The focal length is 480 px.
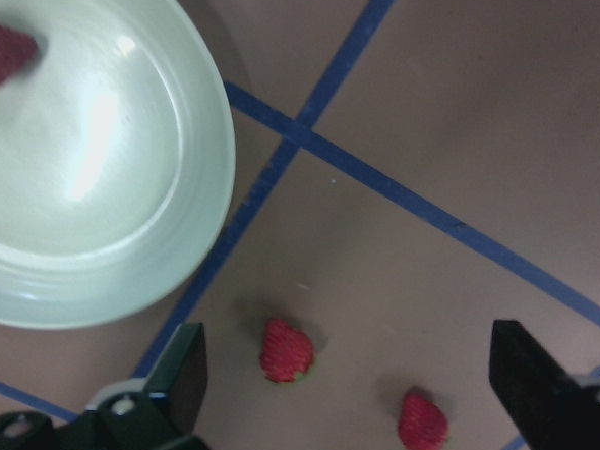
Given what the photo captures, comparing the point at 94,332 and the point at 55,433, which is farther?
the point at 94,332

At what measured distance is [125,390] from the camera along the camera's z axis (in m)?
0.11

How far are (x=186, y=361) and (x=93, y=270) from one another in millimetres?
157

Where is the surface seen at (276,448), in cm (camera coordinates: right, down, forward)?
(-1.6, 14.9, 31.8)

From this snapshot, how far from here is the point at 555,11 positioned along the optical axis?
210 millimetres

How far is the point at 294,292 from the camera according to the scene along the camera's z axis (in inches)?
10.58

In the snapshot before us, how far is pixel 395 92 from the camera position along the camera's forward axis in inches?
8.91

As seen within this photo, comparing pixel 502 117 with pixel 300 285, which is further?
pixel 300 285

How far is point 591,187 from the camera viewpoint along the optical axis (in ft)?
0.80

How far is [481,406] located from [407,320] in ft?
0.28

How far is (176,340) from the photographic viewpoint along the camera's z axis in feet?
0.43

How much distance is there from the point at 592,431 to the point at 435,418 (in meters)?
0.23

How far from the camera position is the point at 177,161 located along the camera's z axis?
236mm

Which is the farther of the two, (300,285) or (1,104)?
(300,285)

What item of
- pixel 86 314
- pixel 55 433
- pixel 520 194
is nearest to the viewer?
pixel 55 433

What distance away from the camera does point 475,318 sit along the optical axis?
0.903ft

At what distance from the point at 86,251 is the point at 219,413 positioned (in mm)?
132

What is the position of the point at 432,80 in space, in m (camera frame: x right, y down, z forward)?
(0.063, -0.068, 0.224)

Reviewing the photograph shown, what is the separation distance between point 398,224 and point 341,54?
92mm

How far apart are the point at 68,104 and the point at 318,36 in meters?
0.12

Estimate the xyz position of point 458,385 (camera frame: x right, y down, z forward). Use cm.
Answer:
(9.9, 10.0, 29.5)

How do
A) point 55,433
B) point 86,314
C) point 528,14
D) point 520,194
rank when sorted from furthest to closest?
point 86,314, point 520,194, point 528,14, point 55,433

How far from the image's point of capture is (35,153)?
0.24 metres
